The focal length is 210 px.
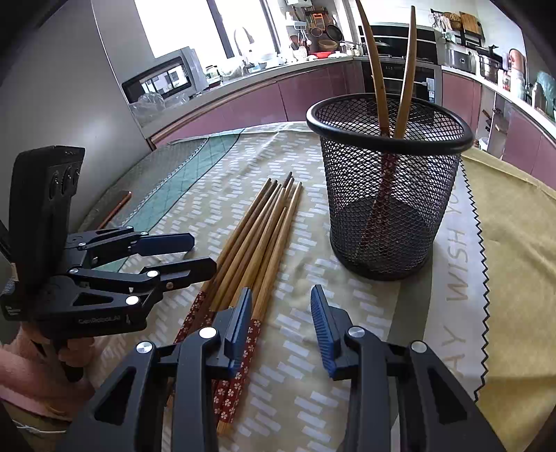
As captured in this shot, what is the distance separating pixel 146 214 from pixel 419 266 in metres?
0.330

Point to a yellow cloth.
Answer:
(514, 250)

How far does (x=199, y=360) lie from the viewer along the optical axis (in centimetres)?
6.2

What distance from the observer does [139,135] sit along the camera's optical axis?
0.432 meters

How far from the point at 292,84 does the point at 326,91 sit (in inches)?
18.41

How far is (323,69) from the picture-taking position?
1165 millimetres

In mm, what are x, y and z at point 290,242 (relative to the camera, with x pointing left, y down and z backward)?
(-9, 2, -169)

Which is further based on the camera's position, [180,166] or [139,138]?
[139,138]

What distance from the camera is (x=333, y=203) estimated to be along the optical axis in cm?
12.0

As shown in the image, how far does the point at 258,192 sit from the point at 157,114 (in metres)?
0.588

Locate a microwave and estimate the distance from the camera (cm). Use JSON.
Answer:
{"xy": [163, 77], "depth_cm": 57.4}

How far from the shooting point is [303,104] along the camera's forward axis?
111.2 cm

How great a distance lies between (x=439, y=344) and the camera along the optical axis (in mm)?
87

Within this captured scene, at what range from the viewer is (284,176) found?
0.234m

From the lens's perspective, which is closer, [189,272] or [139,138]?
[189,272]

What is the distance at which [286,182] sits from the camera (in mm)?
220

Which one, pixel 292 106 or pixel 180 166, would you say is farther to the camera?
pixel 292 106

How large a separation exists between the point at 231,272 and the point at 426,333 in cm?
14.1

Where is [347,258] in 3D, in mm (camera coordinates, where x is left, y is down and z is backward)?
(-46, 12, -138)
